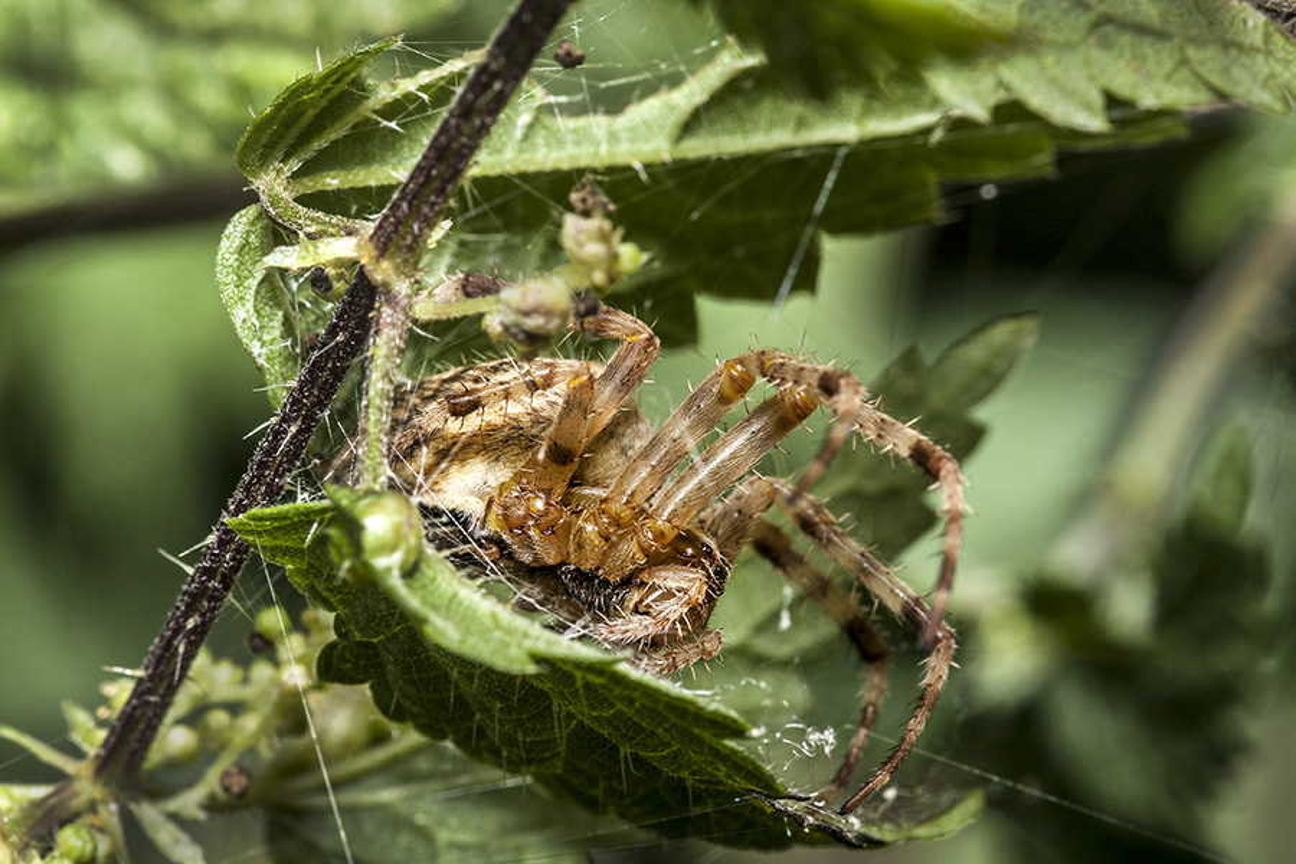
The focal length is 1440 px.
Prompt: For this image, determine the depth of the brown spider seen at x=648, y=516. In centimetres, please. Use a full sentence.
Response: The camera sees the brown spider seen at x=648, y=516 at a depth of 5.4 centimetres.

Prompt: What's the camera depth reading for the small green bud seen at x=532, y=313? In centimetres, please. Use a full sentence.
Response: The camera's distance to the small green bud seen at x=532, y=313 comes out to 4.3 centimetres.

